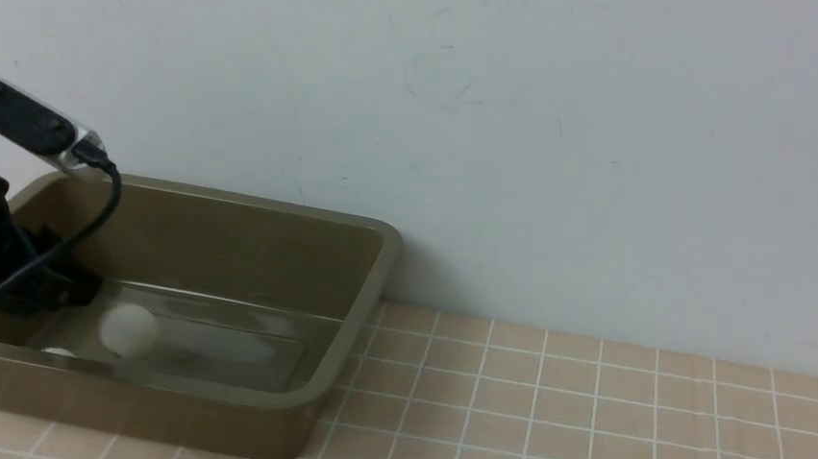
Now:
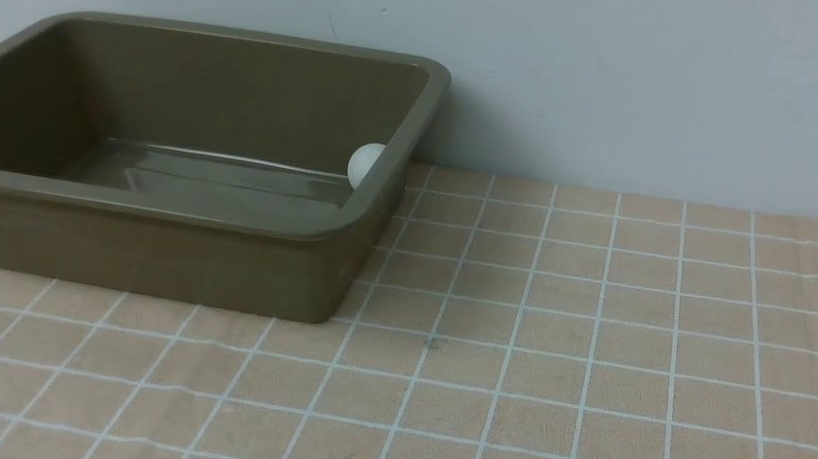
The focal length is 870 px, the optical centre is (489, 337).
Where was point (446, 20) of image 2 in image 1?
[398, 189]
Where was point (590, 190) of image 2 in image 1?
[522, 327]
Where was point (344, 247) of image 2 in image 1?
[310, 407]
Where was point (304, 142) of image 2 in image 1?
[272, 284]
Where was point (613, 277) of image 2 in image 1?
[538, 415]
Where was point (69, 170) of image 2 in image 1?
[61, 309]
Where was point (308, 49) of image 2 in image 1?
[277, 211]
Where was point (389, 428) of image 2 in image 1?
out of view
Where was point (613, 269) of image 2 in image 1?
[539, 407]
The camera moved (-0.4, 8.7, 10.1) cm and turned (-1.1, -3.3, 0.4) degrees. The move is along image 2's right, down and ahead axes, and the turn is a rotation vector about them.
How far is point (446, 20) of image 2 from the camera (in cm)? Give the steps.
Same point in image 1: (398, 189)
Lens distortion: small
Corrected for the turn = (398, 189) rotated by (1.1, 3.3, -0.4) degrees = (447, 173)
Parallax in y = 173 - 20 = 153 px
Pixels from centre = 173 - 337 = -164 px
Depth = (focal length * move down - pixels from centre * move ahead) / parallax = (870 * 8.7 - (-164) * 10.1) / 153 = (7569 - (-1656.4)) / 153 = 9225.4 / 153 = 60.3 cm
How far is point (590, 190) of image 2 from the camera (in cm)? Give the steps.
Same point in image 1: (522, 327)
Lens distortion: small
Corrected for the turn = (522, 327) rotated by (1.1, 3.3, -0.4) degrees = (572, 310)
Parallax in y = 310 - 190 = 120 px
Pixels from centre = 310 - 337 = -27 px
Depth = (focal length * move down - pixels from centre * move ahead) / parallax = (870 * 8.7 - (-27) * 10.1) / 120 = (7569 - (-272.7)) / 120 = 7841.7 / 120 = 65.3 cm
